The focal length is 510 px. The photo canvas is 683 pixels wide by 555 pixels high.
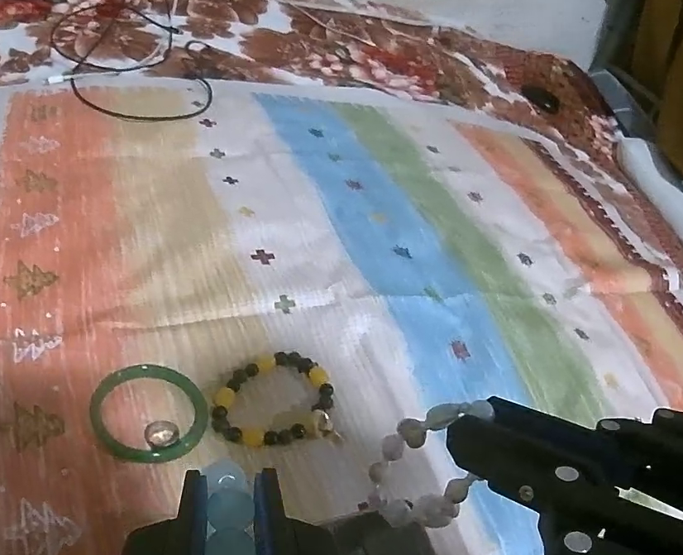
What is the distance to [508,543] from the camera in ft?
0.980

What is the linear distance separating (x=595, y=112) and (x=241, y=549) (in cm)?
127.7

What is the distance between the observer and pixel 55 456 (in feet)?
0.789

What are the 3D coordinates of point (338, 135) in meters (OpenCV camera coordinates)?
(0.002, -0.186, 0.649)

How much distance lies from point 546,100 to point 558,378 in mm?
835

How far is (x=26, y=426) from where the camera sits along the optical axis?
246mm

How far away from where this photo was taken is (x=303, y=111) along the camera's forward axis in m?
0.674

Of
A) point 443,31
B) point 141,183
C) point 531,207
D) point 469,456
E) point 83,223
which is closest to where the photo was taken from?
point 469,456

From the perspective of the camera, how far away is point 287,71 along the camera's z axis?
0.764 metres

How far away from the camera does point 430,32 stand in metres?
1.034

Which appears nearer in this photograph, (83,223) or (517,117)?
(83,223)

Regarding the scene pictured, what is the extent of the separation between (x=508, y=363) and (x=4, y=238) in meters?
0.443

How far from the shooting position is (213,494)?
10.6cm

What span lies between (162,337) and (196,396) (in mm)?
54

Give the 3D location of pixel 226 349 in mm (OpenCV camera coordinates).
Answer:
(-79, 50, 345)

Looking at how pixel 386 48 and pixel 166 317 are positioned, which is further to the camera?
pixel 386 48

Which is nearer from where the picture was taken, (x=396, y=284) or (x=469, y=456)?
(x=469, y=456)

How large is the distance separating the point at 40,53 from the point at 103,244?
0.447 meters

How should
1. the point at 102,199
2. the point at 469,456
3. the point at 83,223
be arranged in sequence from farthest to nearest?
the point at 102,199 > the point at 83,223 > the point at 469,456

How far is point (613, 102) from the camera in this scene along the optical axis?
3.779ft

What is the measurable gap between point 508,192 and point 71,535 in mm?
671

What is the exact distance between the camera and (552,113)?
1044 mm

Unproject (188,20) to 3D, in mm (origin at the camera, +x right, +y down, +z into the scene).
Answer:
(-234, -455, 775)
